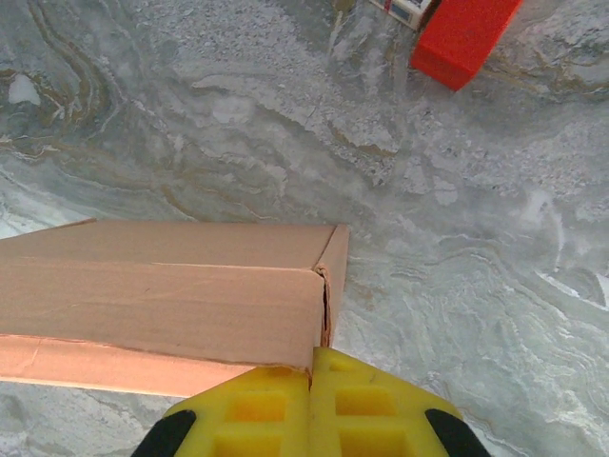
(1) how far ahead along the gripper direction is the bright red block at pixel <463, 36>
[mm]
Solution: Roughly 110 mm.
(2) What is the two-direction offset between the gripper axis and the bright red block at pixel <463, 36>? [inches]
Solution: It's 2.7 in to the right and 3.1 in up.
